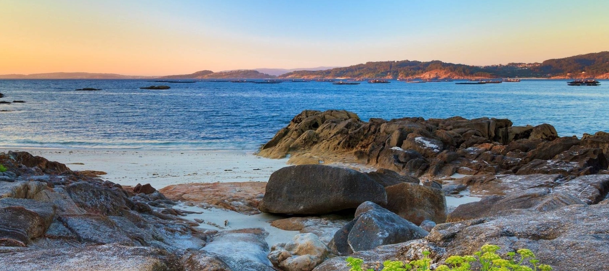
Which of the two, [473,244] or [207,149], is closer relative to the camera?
[473,244]

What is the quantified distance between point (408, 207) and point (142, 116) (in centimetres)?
3854

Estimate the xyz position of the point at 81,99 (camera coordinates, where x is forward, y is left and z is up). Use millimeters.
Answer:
(72199, 39744, 6417)

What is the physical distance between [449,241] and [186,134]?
27.8 meters

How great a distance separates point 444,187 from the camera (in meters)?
11.5

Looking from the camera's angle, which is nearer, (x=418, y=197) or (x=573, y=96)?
(x=418, y=197)

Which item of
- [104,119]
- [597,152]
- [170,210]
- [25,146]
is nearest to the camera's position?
[170,210]

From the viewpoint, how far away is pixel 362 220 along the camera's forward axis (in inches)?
241

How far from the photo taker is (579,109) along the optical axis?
47630mm

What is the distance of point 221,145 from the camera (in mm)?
25297

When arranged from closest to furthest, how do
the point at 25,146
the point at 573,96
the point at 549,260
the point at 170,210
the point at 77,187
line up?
1. the point at 549,260
2. the point at 77,187
3. the point at 170,210
4. the point at 25,146
5. the point at 573,96

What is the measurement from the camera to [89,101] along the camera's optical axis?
219 ft

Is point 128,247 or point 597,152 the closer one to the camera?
point 128,247

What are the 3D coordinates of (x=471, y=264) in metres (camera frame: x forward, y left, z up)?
(3.15, -1.28, -0.99)

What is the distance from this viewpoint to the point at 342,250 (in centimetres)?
611

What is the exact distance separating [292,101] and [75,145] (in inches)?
2114

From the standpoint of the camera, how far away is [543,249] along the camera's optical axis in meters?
3.23

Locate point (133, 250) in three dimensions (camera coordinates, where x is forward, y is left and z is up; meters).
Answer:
(3.36, 1.41, -0.95)

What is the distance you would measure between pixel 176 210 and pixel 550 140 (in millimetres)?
16082

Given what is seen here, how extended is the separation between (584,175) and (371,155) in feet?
24.8

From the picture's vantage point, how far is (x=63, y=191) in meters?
6.44

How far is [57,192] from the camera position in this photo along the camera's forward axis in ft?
20.2

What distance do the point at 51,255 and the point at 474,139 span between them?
1592cm
